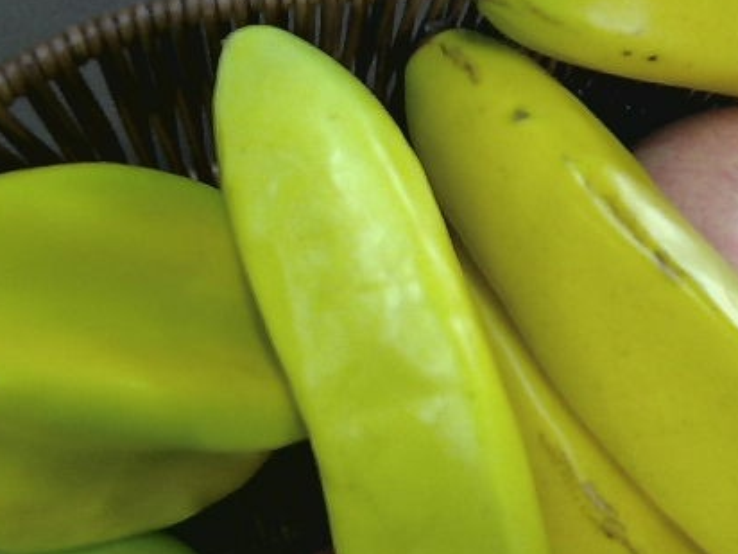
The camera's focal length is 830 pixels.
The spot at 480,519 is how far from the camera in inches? The depth of the spot at 480,519 is 5.0 inches.
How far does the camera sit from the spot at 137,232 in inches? The range from the camera to the spot at 137,232 is 5.6 inches.
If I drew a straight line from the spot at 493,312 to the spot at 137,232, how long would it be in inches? The distance of the spot at 493,312 from the spot at 137,232 is about 3.0 inches.
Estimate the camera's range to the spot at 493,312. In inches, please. The z-distance from the camera to the spot at 493,312 is 6.9 inches.
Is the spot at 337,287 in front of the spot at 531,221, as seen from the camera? Yep
